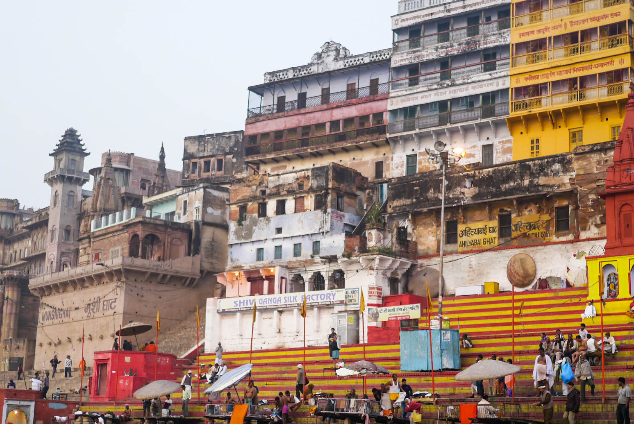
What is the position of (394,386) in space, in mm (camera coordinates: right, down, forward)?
(2117, 4747, 24745)

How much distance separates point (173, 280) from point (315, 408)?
29.3 meters

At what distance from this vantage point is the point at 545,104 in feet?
136

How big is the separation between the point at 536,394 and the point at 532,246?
14.7 meters

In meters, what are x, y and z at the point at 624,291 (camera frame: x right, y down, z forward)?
(10.38, 2.67, 30.79)

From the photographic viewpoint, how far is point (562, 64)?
41.4 meters

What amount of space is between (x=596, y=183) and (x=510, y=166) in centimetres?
407

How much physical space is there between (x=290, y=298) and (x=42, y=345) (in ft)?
77.4

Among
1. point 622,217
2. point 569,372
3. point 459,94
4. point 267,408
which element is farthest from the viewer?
point 459,94

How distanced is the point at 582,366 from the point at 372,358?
38.0 feet

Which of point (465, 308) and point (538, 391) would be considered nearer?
point (538, 391)

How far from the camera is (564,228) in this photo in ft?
122

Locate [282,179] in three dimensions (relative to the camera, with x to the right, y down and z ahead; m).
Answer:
(-1.72, -1.63, 45.67)

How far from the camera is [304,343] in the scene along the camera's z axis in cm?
3412

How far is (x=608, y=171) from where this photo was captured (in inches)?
1309

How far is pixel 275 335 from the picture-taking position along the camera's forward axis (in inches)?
1616

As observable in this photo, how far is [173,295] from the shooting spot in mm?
52048

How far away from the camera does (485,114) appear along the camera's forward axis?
143ft

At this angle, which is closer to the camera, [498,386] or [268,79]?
[498,386]

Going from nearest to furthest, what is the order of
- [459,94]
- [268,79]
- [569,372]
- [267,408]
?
[569,372], [267,408], [459,94], [268,79]

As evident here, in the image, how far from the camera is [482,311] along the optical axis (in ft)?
112

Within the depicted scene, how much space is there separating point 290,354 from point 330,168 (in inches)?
430

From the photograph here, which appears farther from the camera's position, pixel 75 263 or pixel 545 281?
pixel 75 263
